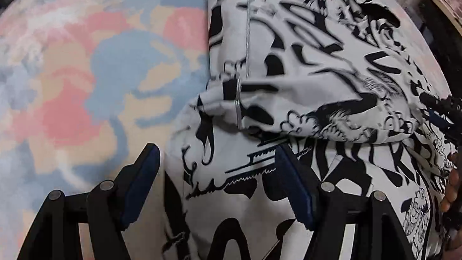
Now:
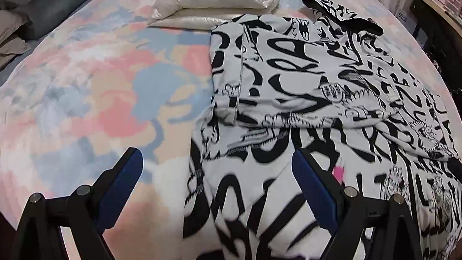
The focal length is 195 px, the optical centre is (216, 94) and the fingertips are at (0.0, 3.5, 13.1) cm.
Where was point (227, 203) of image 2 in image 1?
out of view
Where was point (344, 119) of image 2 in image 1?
[380, 133]
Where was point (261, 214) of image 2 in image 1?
out of view
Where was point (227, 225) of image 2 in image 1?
out of view
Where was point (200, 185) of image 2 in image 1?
[183, 256]
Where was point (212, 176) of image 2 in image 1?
[201, 225]
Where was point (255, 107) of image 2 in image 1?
[274, 95]
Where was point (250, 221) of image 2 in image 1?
out of view
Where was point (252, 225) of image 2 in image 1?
out of view
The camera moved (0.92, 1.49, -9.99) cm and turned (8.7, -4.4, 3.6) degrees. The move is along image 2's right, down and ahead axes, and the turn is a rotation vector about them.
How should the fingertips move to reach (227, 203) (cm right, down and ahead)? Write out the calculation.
In image 1: out of view, so can't triangulate
Estimated depth ≈ 17.0 cm
Right of the camera ≈ 1.1 cm
Down from the camera ≈ 10.8 cm
Offset = (right, down, depth) − fingertips = (1.1, 10.8, 17.0) − (0.0, 3.5, 13.1) = (1.1, 7.3, 3.9) cm
If I closed now, would that point be between the fingertips? no
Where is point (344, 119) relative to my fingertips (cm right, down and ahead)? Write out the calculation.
In image 1: (380, 133)
Lens distortion: too large to triangulate
Estimated depth ≈ 24.5 cm
Right of the camera ≈ 19.2 cm
Down from the camera ≈ 3.8 cm
Offset = (right, down, depth) − fingertips = (19.2, 3.8, 24.5) − (0.0, 3.5, 13.1) = (19.2, 0.3, 11.4) cm
If I closed now, would that point be between the fingertips? no
